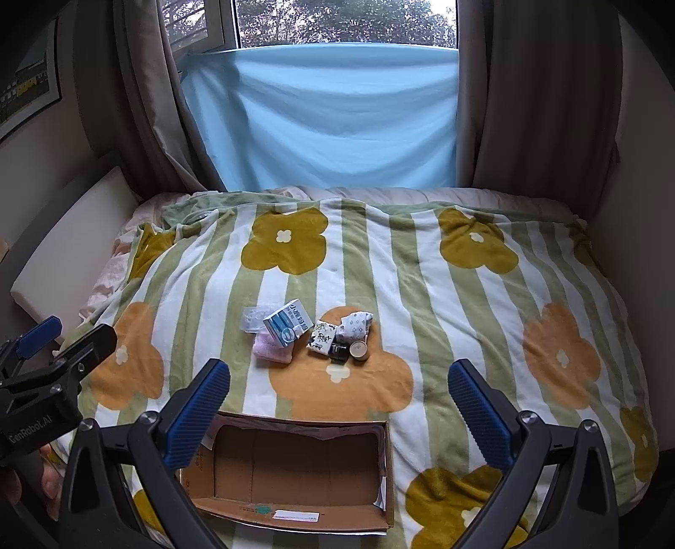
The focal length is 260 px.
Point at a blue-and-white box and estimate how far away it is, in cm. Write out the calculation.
Location: (289, 323)
Edge pixels: (279, 308), (298, 338)
Size in the image = √((298 - 279)² + (338 - 308)²) = 36 px
Real size ≈ 6.9 cm
Distance = focal length × real size / size in the image = 260 × 6.9 / 36 = 49.8 cm
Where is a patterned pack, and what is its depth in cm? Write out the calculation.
Location: (323, 336)
Edge pixels: (316, 352), (327, 322)
Size in the image = √((327 - 316)² + (352 - 322)²) = 32 px
Real size ≈ 6.4 cm
Distance = focal length × real size / size in the image = 260 × 6.4 / 32 = 52.0 cm
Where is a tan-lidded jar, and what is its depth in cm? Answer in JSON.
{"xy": [359, 351], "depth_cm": 48.0}
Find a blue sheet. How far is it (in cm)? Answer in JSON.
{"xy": [321, 118], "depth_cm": 85.7}
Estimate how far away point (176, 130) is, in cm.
70.7
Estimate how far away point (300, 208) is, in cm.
77.5
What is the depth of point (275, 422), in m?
0.341
